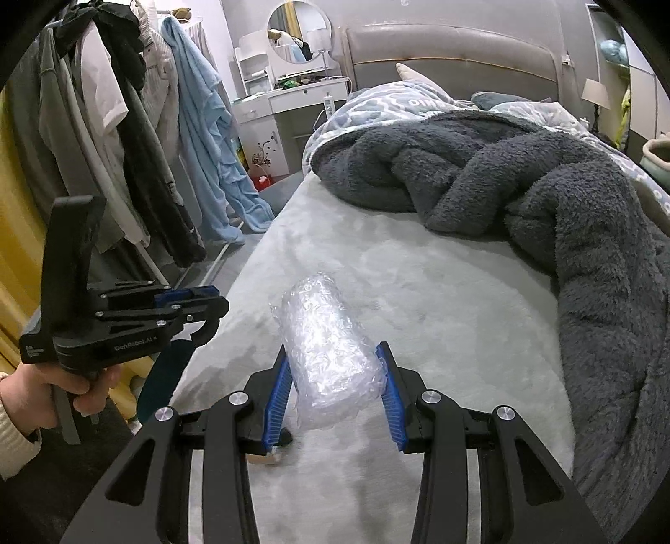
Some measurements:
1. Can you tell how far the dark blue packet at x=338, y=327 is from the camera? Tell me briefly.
I'd need a view that shows the dark blue packet, and this one doesn't.
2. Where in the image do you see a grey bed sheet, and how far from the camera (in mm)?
x=440, y=293, 253 mm
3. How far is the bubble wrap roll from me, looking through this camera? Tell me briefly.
I'd say 97 mm.
